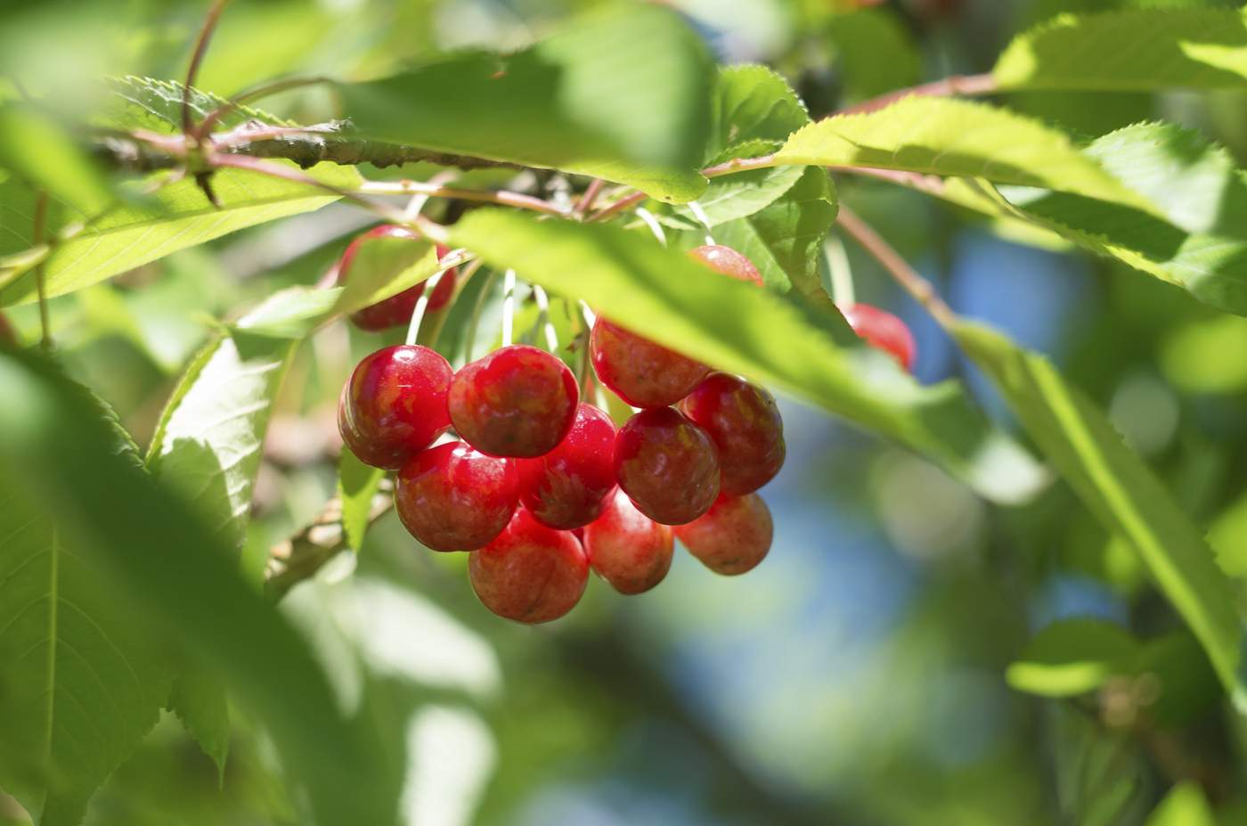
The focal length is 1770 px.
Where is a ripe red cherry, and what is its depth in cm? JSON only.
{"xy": [571, 473], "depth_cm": 30.8}
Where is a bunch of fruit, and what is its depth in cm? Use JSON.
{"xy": [567, 457], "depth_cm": 30.9}
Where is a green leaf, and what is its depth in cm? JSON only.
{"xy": [751, 339], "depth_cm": 24.0}
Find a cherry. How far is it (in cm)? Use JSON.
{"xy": [514, 402], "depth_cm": 29.3}
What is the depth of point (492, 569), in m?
0.323
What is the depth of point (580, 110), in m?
0.242
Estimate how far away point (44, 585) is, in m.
0.314
